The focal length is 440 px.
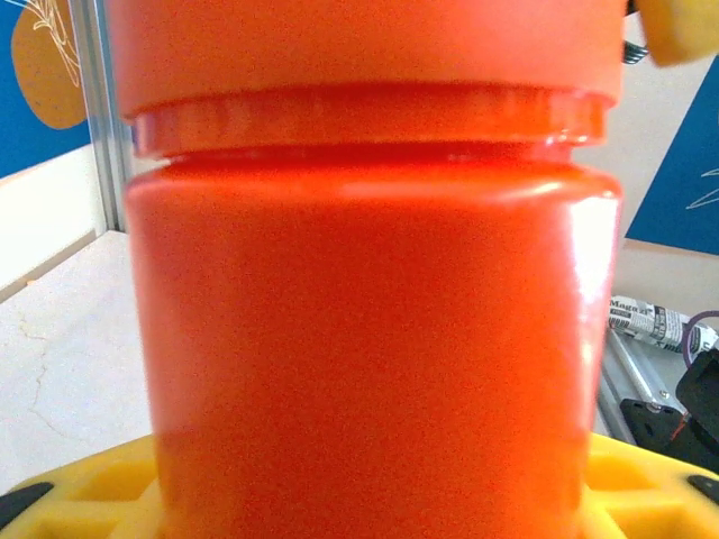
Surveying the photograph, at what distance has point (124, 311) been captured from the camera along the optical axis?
52.8cm

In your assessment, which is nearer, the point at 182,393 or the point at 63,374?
the point at 182,393

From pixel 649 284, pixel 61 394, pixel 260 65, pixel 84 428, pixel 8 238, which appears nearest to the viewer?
pixel 260 65

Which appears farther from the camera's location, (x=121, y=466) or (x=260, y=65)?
(x=121, y=466)

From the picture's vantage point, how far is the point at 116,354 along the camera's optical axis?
469 millimetres

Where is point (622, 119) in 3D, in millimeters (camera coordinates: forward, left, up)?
(567, -340, 194)

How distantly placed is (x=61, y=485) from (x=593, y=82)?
87 millimetres

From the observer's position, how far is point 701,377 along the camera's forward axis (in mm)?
377

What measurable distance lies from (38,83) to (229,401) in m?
0.652

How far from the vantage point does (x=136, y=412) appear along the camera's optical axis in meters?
0.412

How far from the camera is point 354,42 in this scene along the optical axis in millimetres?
42

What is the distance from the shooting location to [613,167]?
596mm

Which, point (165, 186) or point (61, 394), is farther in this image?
point (61, 394)

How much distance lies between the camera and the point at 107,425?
39.5 centimetres

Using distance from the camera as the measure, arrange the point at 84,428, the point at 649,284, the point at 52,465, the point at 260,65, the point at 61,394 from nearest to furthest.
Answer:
the point at 260,65
the point at 52,465
the point at 84,428
the point at 61,394
the point at 649,284

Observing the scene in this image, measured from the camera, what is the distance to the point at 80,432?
385mm

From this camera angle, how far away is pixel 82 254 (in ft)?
2.028

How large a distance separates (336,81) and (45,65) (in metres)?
0.661

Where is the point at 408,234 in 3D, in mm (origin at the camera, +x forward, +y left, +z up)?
(45, -5, 4)

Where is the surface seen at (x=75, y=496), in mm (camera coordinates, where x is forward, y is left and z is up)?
(61, 40, -32)

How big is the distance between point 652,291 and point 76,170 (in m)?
0.869

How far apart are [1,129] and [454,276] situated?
2.060 feet

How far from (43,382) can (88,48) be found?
436 mm
